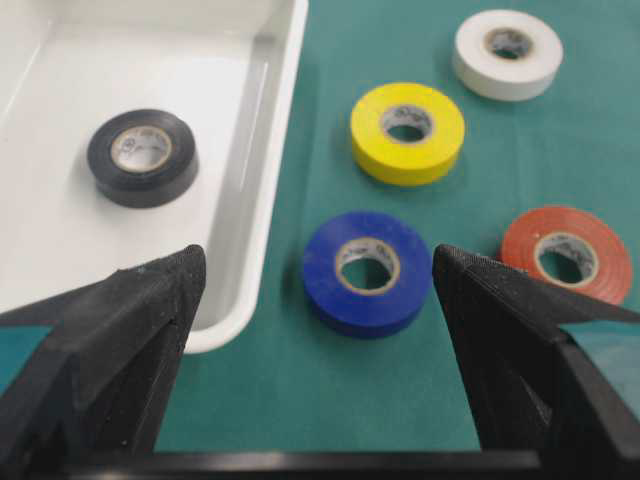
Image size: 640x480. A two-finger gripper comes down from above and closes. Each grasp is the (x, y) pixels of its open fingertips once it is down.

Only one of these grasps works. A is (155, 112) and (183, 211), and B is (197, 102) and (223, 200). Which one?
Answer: A

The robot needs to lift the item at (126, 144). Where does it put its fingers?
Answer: [[77, 184], [213, 145]]

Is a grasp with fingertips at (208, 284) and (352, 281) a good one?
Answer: No

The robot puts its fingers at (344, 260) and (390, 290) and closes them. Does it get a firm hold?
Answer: No

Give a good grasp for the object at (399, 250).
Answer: [[305, 239], [432, 313]]

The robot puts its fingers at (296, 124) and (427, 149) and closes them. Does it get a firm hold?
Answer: No

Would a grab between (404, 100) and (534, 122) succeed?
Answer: No

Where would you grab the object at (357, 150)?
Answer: [[339, 124], [471, 151]]

